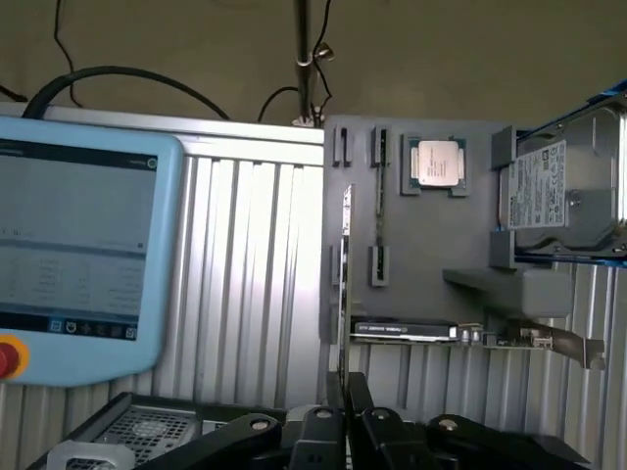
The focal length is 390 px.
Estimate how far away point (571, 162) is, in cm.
26.5
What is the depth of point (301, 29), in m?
0.467
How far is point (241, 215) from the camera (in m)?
0.373
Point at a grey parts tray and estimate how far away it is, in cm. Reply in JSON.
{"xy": [460, 246], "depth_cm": 36.8}
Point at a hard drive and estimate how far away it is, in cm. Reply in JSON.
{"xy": [558, 187], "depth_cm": 27.6}
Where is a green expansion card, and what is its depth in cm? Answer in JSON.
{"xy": [411, 332], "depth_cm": 29.1}
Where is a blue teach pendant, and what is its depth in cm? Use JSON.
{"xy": [79, 246], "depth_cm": 33.6}
